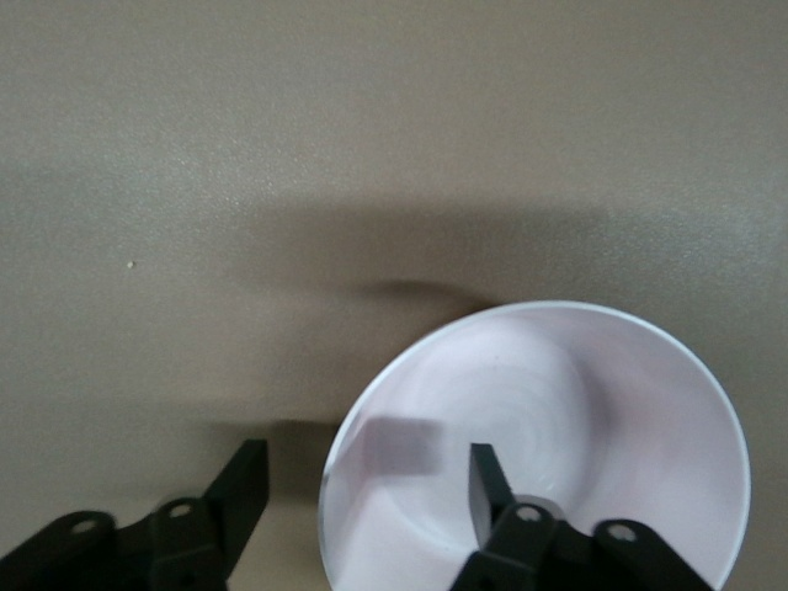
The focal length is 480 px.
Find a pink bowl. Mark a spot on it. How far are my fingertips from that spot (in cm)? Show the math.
Where the fingertips would meet: at (367, 481), depth ≈ 16.4 cm
Pink bowl: at (579, 431), depth ≈ 16.9 cm
Forward = object depth - fingertip depth = 16.9 - 16.4 = 0.5 cm
Right of the fingertips ≈ 7.5 cm
Down from the fingertips ≈ -1.6 cm
Straight-line distance = sqrt(forward^2 + right^2 + down^2) = sqrt(0.5^2 + 7.5^2 + (-1.6)^2) = 7.7 cm
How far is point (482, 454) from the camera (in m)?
0.147
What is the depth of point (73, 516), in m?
0.104
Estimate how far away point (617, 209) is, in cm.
16.0
